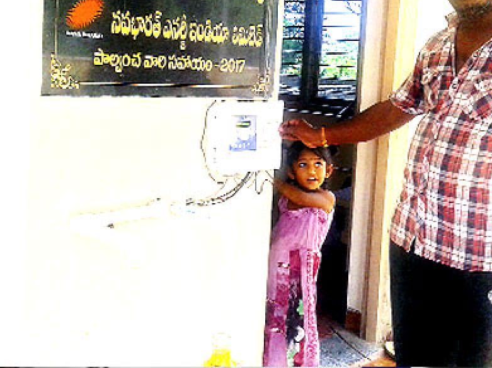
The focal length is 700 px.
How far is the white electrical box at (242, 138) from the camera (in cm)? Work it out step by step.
Edges: (202, 141), (281, 141)
Physical size ≈ 22.3 cm
Size in pixels = 281 − 202 = 79 px
Distance from the camera = focal length × physical size ÷ size in pixels = 700 × 22.3 ÷ 79 = 197.6 cm
